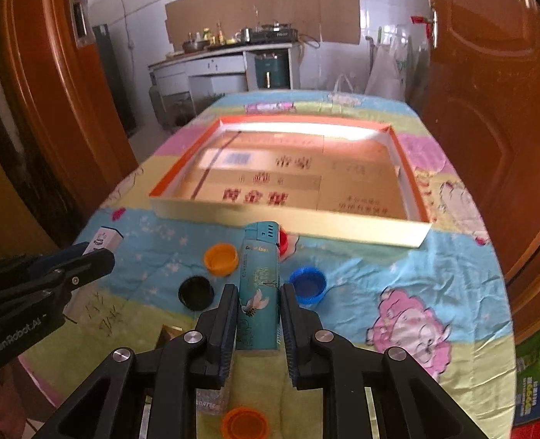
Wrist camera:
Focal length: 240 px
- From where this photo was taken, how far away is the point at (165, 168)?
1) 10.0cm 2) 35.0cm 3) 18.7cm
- 2
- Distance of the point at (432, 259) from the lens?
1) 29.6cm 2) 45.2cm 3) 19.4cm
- 3
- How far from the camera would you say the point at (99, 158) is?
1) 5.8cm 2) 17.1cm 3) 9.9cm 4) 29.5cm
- 4
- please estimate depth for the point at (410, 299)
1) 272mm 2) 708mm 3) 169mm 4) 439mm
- 3
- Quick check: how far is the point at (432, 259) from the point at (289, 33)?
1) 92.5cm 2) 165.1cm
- 2
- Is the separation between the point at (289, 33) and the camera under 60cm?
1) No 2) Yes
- 1
